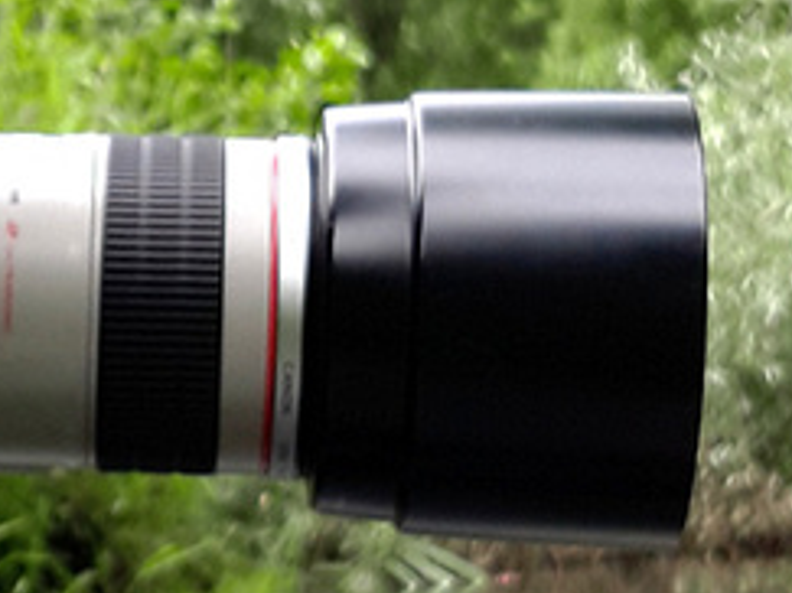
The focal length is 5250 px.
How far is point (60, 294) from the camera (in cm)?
121.0
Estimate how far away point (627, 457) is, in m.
1.198
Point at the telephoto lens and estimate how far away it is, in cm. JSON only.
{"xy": [171, 304], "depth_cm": 120.7}
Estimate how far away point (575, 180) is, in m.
1.191
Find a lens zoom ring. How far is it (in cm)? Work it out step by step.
Location: (161, 304)
Edges: (154, 467), (167, 141)
Size in the image = sqrt((167 - 154)^2 + (467 - 141)^2) = 326 px
True size: about 7.5 cm
Depth = focal length * true size / size in the image = 5250 * 7.5 / 326 = 120.8 cm
